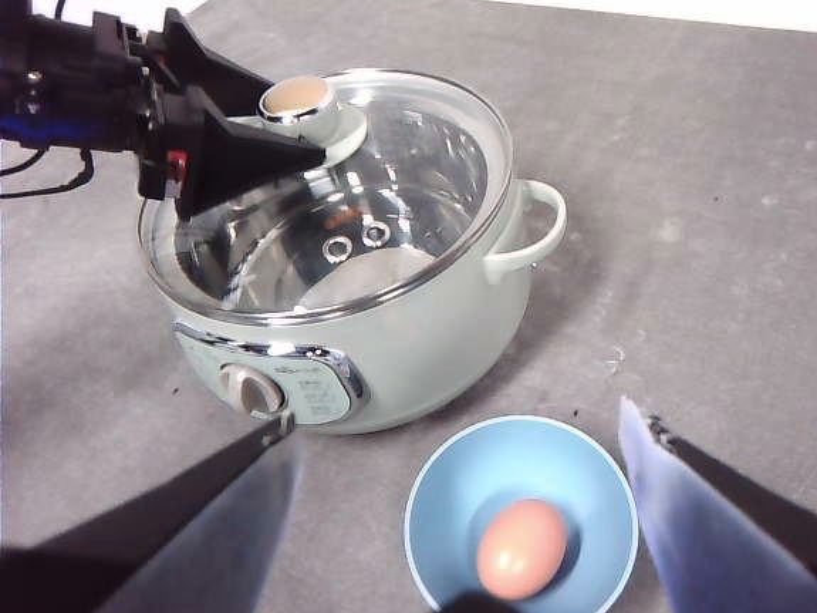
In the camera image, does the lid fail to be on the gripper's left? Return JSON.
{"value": "no"}

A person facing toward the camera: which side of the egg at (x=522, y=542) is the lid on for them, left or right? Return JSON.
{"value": "right"}

